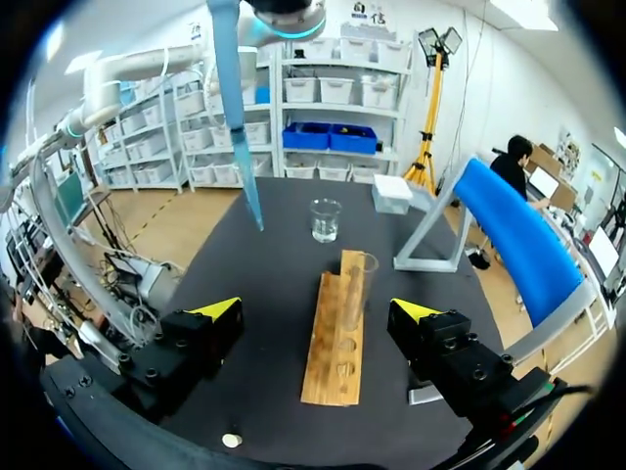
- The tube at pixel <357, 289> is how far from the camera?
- 20.0 centimeters
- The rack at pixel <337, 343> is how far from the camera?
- 22.0 centimeters
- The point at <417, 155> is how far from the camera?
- 215.2 centimeters
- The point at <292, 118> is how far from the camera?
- 211.7 centimeters
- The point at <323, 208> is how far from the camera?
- 47.3 centimeters
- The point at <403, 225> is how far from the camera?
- 54.6 centimeters
